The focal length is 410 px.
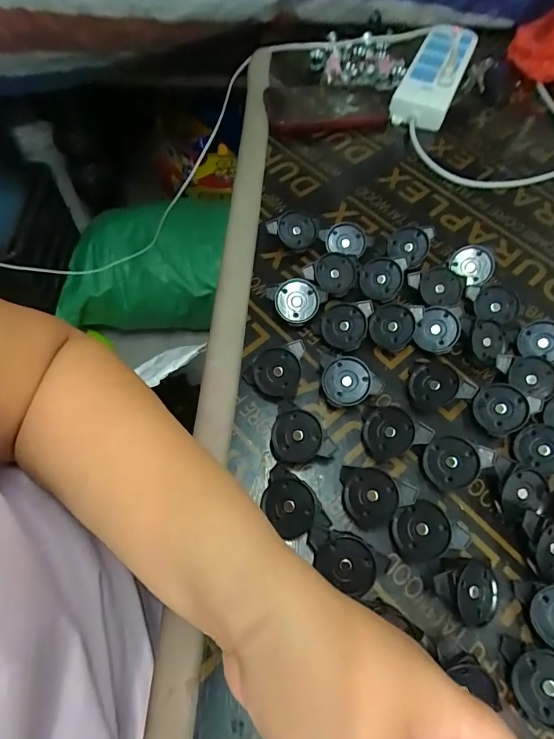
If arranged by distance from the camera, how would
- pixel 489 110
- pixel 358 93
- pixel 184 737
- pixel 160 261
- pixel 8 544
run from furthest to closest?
pixel 160 261 > pixel 358 93 > pixel 489 110 > pixel 184 737 > pixel 8 544

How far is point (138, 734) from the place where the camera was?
0.945ft

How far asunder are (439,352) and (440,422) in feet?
0.22

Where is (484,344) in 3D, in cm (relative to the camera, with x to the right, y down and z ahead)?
(19.7, -2.3, 39.1)

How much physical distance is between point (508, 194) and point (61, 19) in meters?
0.69

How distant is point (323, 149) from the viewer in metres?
0.55

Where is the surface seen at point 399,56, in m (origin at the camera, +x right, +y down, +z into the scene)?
(0.183, -0.467, 0.614)

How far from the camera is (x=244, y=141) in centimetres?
57.6

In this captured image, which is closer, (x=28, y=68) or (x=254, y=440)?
(x=254, y=440)

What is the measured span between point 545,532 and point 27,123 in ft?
4.53

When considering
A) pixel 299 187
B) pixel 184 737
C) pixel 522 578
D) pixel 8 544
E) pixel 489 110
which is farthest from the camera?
pixel 489 110

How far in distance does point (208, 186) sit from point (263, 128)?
29.77 inches

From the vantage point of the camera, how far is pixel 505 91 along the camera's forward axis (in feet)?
2.01

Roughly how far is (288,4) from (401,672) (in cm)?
81.9

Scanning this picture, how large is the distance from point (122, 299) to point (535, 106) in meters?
0.95

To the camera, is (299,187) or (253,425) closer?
(253,425)

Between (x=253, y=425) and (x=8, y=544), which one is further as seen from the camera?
(x=253, y=425)

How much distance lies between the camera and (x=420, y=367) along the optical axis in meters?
0.38

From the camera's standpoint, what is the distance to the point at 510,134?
57.9 cm

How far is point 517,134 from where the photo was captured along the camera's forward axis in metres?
0.58

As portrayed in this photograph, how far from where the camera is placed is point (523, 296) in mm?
440

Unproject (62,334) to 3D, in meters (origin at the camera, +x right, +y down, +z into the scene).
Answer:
(-0.143, -0.023, 0.275)

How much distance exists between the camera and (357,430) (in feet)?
1.20
